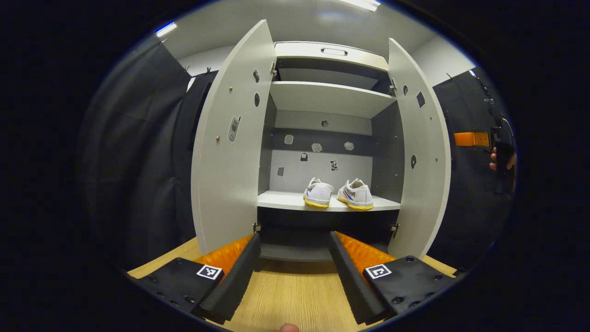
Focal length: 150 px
greater camera distance (the point at (339, 221), the point at (231, 163)) = point at (339, 221)
larger camera distance the point at (302, 224) or the point at (247, 65) = point at (302, 224)
the point at (328, 274) depth (centimetres) = 42.7
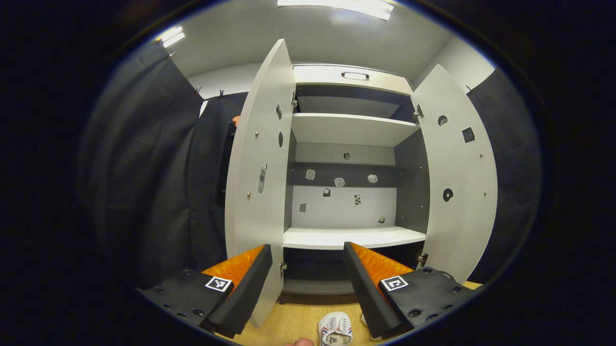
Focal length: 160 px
greater camera distance (the point at (417, 177), the point at (327, 91)) = point at (327, 91)
larger camera distance the point at (337, 162) or the point at (262, 70) = point at (337, 162)
the point at (202, 212) depth (centimetres) = 68.9
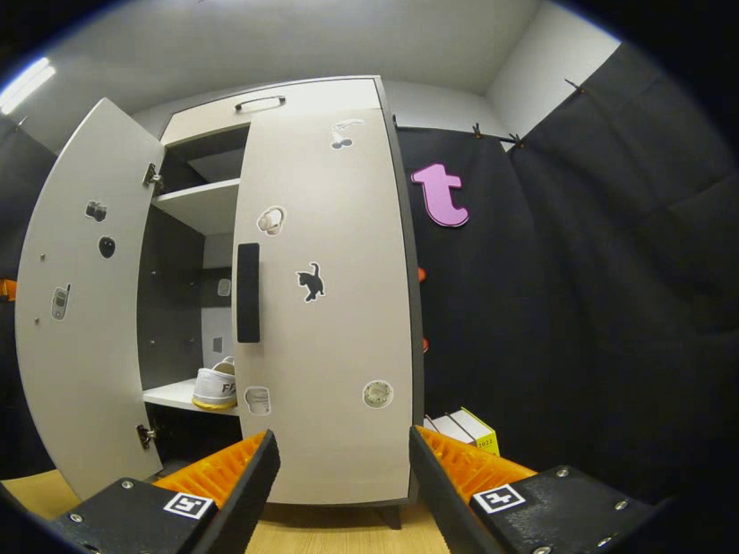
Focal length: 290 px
greater camera distance (the point at (454, 115), the point at (483, 244)) = point at (454, 115)
larger camera distance the point at (296, 203) or the point at (374, 443) = point at (296, 203)
the point at (470, 270) depth (centimetres) = 88.1
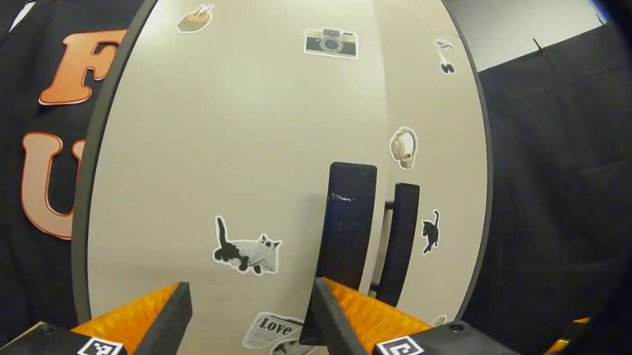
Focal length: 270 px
greater camera distance (the point at (70, 116), the point at (200, 274)) = point at (70, 116)
larger camera distance the point at (26, 159) or the point at (223, 196) = point at (26, 159)
the point at (329, 72) depth (centimetres) = 25.5
